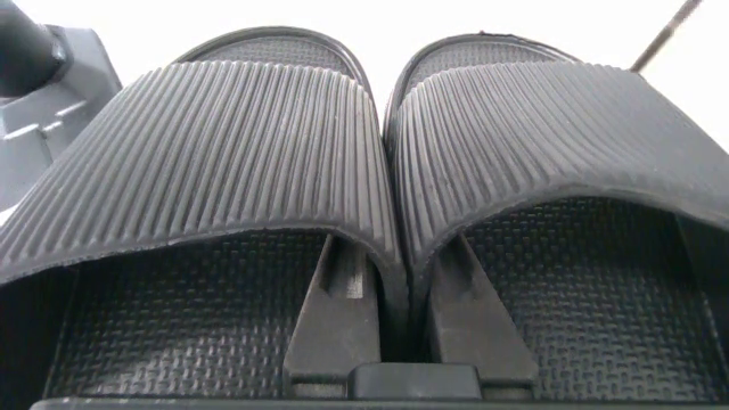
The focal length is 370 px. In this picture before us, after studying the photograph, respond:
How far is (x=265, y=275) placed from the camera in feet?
0.322

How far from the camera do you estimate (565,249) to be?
0.360 ft

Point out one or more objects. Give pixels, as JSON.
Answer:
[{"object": "black slippers", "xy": [376, 148]}]

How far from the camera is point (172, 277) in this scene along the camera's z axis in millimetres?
95

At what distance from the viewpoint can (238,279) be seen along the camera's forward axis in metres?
0.098
